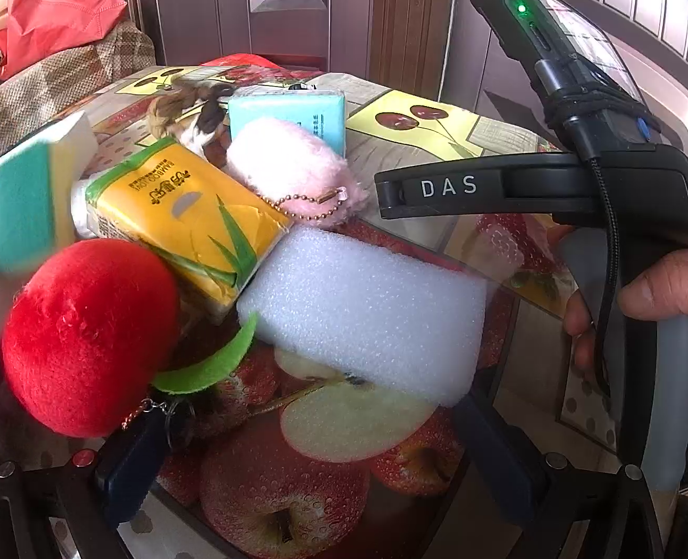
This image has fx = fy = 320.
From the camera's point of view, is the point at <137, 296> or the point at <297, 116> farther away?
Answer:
My answer is the point at <297, 116>.
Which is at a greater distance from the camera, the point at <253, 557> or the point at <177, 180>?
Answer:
I'd go with the point at <177, 180>.
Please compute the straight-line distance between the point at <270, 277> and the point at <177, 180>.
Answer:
It comes to 5.3 cm.
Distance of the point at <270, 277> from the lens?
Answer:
The point at <270, 277> sits about 11.6 cm away.
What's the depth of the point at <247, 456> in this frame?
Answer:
Its depth is about 9.3 cm.
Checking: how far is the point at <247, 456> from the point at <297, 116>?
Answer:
Estimated: 17.7 cm.
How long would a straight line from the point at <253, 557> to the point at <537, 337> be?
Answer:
Somewhere around 14.9 cm.
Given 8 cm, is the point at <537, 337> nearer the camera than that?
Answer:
no
